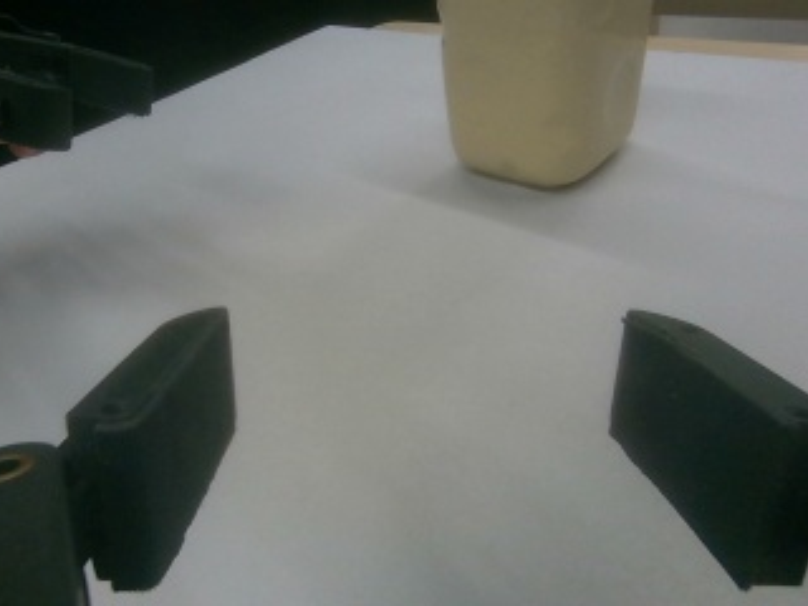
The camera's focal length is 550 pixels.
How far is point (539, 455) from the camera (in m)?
0.175
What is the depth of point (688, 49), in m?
0.464
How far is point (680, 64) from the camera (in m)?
0.392
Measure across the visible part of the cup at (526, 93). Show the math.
Physical span ~ 9.8 cm
Opposite edges: (445, 93), (637, 93)
Span in pixels = 637 - 445 = 192 px
